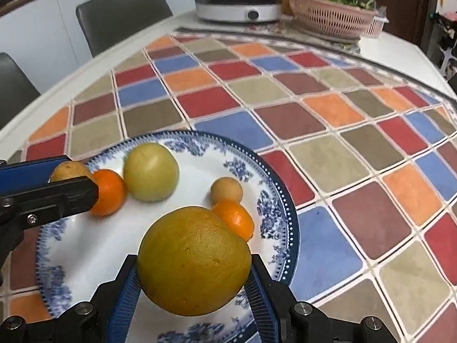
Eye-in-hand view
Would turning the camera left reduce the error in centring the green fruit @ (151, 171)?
Yes

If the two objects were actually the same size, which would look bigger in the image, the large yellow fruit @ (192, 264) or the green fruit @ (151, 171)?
The large yellow fruit

